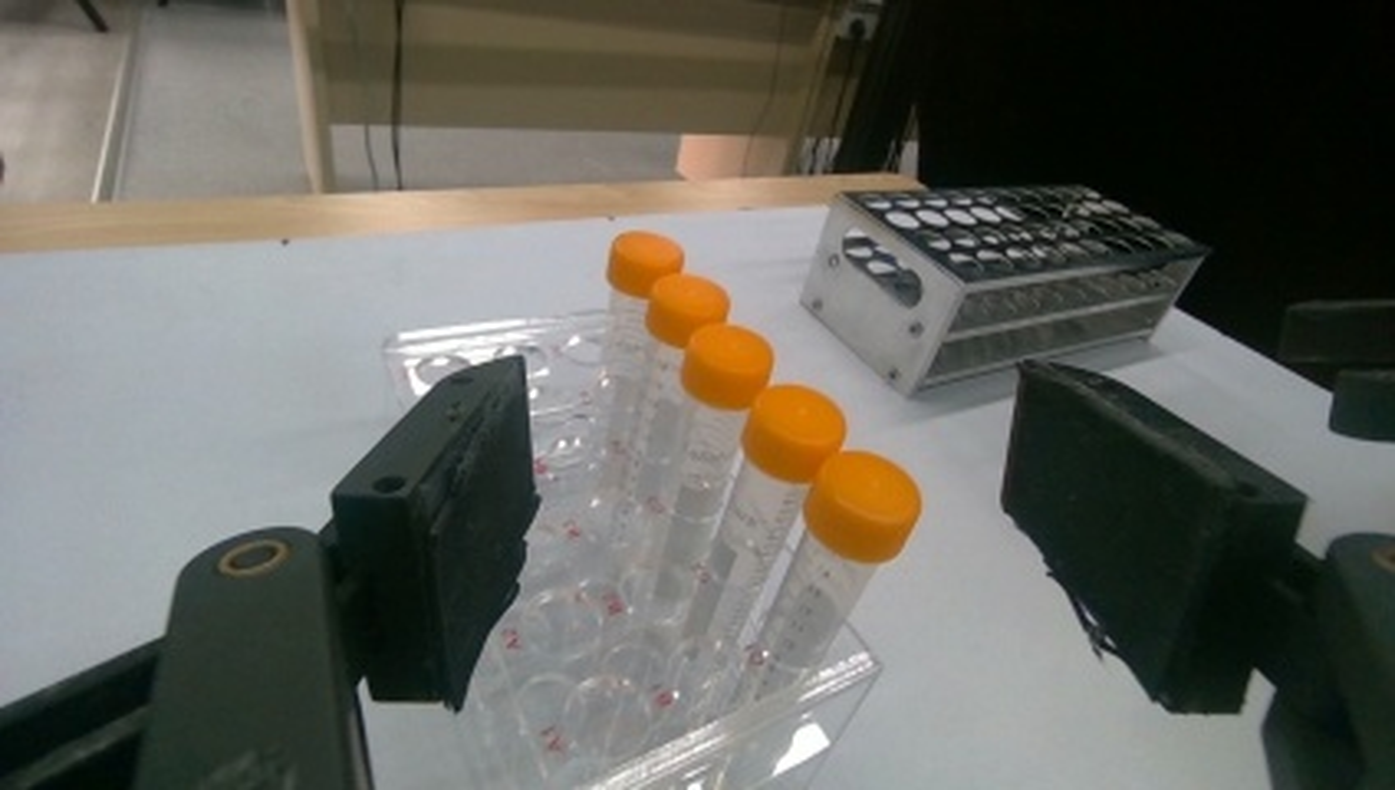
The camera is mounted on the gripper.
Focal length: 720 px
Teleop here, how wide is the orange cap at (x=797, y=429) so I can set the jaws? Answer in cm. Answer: 1.9 cm
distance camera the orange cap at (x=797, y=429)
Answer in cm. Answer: 14.7 cm
